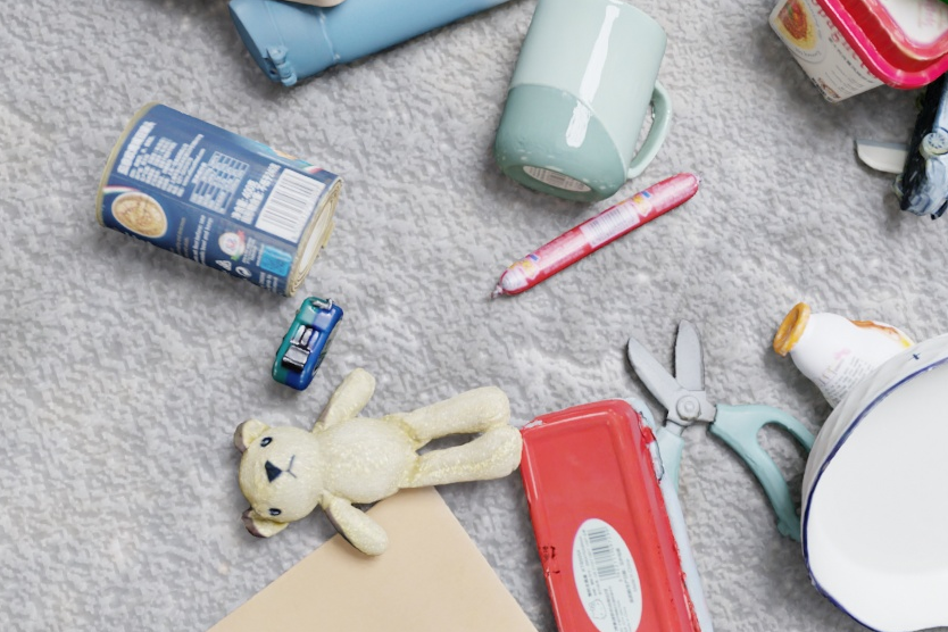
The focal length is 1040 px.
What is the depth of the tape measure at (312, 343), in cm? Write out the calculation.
Edge pixels: (328, 299), (283, 384)
Physical size ≈ 5.4 cm
Size in pixels = √((328 − 283)² + (384 − 299)²) = 96 px
Distance from the camera = focal length × physical size / size in pixels = 1040 × 5.4 / 96 = 58.5 cm
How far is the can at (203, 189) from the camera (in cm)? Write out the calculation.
Edge pixels: (108, 157), (327, 242)
Physical size ≈ 13.1 cm
Size in pixels = √((327 − 108)² + (242 − 157)²) = 235 px
Distance from the camera = focal length × physical size / size in pixels = 1040 × 13.1 / 235 = 58.0 cm
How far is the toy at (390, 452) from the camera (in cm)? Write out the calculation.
Edge pixels: (243, 521), (506, 396)
Physical size ≈ 16.1 cm
Size in pixels = √((506 − 243)² + (521 − 396)²) = 291 px
Distance from the camera = focal length × physical size / size in pixels = 1040 × 16.1 / 291 = 57.5 cm
